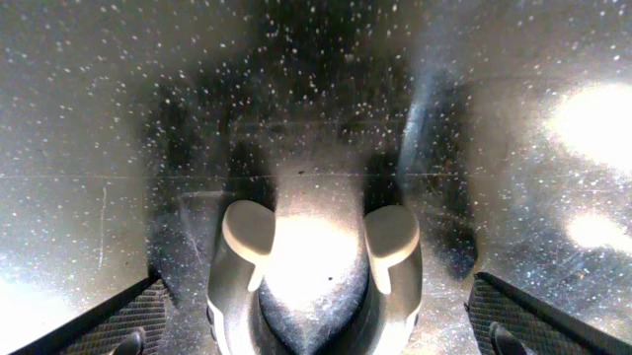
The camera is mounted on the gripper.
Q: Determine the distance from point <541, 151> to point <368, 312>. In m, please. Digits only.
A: 0.061
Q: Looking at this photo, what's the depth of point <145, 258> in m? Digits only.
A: 0.085
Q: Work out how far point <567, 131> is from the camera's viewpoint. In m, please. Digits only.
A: 0.069
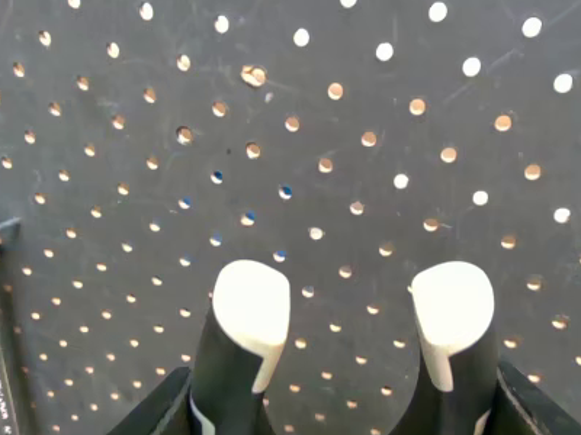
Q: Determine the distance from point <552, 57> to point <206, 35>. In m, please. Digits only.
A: 0.104
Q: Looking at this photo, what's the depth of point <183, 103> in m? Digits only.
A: 0.165
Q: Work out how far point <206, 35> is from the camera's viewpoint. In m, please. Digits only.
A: 0.153
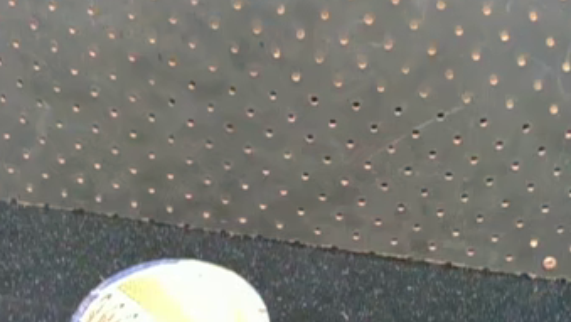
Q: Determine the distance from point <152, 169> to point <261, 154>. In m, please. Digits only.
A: 0.079
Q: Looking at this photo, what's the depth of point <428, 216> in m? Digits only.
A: 0.372
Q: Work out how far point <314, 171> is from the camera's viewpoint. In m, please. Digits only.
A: 0.369
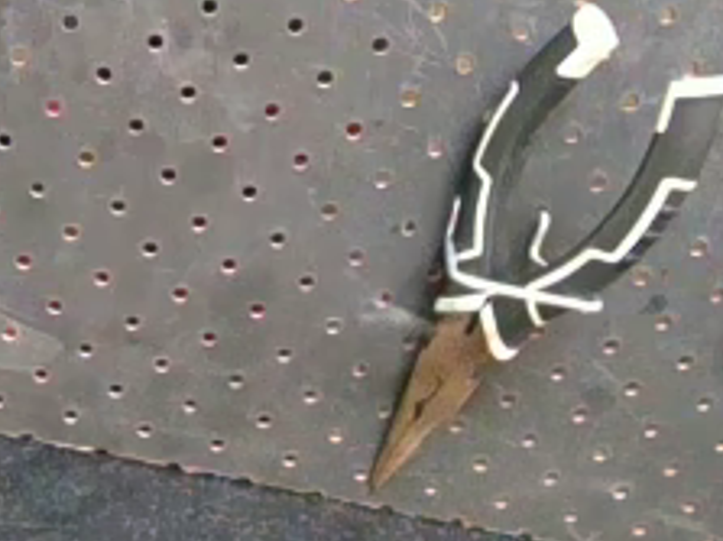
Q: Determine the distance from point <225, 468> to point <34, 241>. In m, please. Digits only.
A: 0.108
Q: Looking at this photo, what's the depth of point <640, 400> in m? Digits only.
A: 0.390
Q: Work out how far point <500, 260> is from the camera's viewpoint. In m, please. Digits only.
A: 0.353
